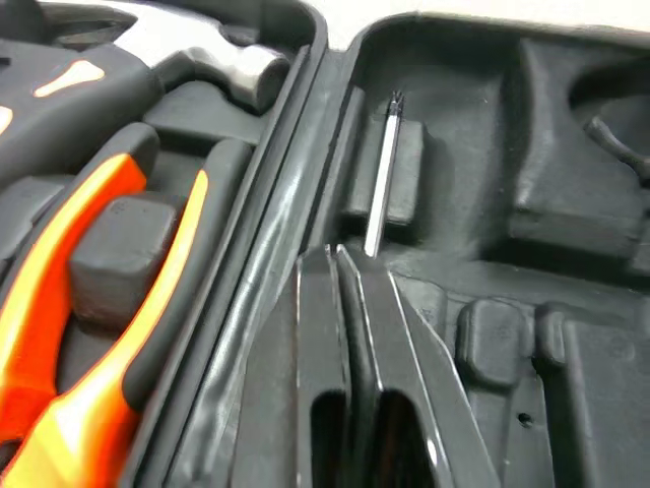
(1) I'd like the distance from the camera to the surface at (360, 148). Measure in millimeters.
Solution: Roughly 141 millimeters.
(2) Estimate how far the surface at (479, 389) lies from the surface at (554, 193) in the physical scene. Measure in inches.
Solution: 2.5 inches
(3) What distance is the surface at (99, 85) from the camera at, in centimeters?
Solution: It's 14.9 centimeters away.
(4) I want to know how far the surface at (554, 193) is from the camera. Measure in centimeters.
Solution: 11.9 centimeters from the camera.
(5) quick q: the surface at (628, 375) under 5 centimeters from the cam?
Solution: No
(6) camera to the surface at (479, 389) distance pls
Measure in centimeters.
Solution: That's 10.1 centimeters.
